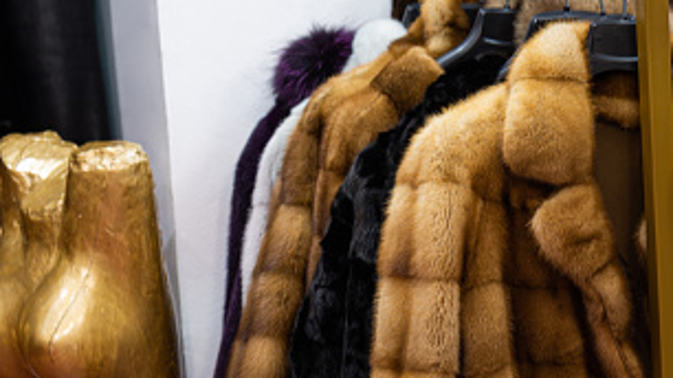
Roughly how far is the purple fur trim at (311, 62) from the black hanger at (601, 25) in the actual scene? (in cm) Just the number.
57
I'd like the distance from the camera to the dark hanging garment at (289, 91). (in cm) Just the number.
238
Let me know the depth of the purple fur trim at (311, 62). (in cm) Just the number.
238
